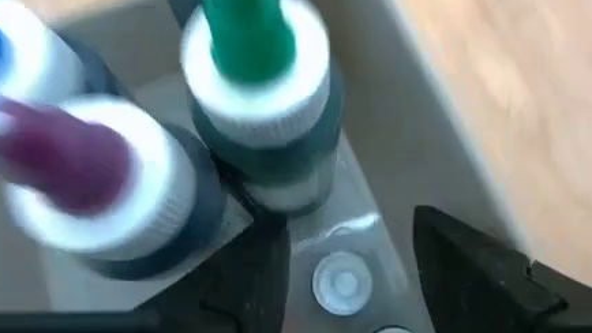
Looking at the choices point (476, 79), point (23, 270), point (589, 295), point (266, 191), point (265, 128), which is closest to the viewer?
point (589, 295)

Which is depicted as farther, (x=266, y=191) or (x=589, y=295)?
(x=266, y=191)

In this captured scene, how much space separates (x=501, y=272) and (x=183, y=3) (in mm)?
88

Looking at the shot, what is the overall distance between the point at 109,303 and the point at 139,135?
0.112 m

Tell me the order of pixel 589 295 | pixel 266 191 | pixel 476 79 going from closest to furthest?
pixel 589 295, pixel 266 191, pixel 476 79

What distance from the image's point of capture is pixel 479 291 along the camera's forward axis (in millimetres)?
72

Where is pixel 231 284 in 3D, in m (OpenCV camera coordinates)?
(-0.010, 0.018, 0.068)

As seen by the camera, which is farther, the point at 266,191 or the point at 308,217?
the point at 308,217

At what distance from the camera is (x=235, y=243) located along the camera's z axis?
8.3 centimetres

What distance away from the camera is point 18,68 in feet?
0.264

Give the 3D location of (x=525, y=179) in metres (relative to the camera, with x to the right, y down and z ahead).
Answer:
(0.092, 0.005, 0.173)

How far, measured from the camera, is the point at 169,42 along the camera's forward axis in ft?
0.569

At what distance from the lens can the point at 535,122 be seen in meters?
0.179

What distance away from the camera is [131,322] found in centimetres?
3.6

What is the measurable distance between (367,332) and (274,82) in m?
0.113

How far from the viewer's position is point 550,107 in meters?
0.181

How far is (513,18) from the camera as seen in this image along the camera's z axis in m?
0.192

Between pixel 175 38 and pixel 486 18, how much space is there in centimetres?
13.5

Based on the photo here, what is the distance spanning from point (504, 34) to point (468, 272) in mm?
152

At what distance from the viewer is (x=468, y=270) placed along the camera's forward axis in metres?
0.075

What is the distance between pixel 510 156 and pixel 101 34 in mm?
163

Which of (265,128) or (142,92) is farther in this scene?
(142,92)

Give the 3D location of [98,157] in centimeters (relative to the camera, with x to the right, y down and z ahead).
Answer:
(-3.0, -0.1, 6.8)
